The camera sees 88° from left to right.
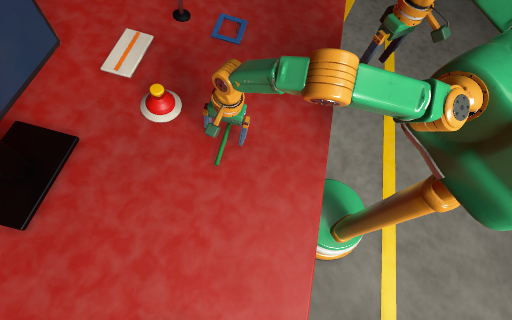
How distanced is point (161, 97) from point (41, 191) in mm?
351

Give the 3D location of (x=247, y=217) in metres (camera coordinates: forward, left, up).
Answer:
(0.665, 0.021, -0.143)

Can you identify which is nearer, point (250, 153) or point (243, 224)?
point (243, 224)

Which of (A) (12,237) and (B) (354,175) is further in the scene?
(B) (354,175)

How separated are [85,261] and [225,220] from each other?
1.020ft

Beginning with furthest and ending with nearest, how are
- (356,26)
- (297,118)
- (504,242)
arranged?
(356,26), (504,242), (297,118)

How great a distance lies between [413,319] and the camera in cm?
134.1

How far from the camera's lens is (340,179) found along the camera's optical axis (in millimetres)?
1607

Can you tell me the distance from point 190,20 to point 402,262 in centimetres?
155.3

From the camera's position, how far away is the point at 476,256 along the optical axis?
1531mm

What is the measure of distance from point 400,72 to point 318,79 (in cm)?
207.3

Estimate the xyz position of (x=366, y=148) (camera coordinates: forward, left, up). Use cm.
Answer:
(172.8, -71.6, 7.4)

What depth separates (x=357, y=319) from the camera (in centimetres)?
130.3

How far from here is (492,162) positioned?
470 mm

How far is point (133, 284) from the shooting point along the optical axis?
570mm

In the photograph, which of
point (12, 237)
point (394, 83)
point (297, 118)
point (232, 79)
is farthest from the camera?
point (297, 118)

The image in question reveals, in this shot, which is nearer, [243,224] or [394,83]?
[394,83]

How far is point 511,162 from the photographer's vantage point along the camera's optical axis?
0.445 meters

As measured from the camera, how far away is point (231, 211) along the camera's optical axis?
0.665 meters

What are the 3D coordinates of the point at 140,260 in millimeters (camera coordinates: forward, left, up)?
(591, 256, -223)

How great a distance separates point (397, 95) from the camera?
15.49 inches

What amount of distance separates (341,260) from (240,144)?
3.363ft

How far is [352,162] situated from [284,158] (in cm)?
105.9
